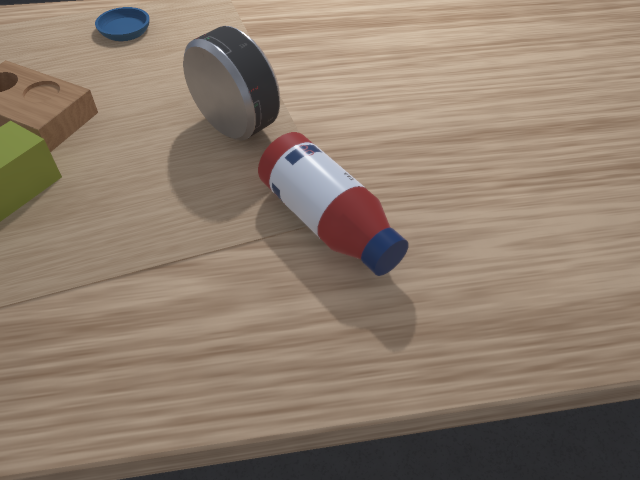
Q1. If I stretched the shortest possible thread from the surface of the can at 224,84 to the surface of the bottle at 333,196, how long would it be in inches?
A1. 1.4

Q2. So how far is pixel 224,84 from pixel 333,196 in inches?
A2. 5.2

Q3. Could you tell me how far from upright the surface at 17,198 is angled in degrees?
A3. 0

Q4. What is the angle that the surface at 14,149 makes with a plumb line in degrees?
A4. 90

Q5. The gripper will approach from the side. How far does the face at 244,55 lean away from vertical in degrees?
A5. 59

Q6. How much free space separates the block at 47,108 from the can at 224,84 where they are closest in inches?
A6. 3.3

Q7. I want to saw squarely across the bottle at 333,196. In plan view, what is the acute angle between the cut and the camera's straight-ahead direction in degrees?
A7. 52

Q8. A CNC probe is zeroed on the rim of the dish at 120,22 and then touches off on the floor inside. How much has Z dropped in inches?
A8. 0.3

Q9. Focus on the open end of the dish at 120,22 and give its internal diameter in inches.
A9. 1.9

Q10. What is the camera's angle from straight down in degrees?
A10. 40

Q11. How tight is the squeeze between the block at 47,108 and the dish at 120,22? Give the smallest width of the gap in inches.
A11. 3.6

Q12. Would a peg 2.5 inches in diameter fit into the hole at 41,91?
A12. no

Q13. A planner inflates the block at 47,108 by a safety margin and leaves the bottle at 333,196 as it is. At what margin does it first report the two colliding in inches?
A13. 7.0

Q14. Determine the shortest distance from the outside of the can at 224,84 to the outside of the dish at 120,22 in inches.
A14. 5.3

